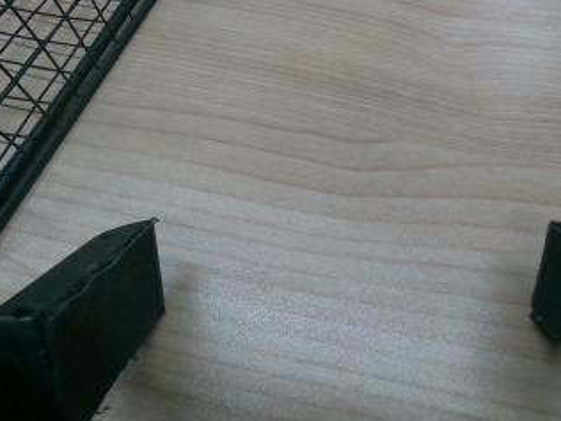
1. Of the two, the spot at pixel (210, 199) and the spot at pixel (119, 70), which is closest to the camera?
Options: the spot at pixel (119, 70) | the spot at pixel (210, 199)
the spot at pixel (210, 199)
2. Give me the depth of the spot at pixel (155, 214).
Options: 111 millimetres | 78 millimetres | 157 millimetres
111 millimetres
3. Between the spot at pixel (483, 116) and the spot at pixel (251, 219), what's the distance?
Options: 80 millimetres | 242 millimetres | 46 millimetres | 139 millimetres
80 millimetres
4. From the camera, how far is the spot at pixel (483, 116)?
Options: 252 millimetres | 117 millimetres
117 millimetres
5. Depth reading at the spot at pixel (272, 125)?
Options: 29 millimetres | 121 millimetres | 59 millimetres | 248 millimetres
121 millimetres
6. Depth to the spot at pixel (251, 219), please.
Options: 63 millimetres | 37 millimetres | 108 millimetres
108 millimetres
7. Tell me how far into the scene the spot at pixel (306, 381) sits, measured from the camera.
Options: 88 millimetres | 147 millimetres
88 millimetres
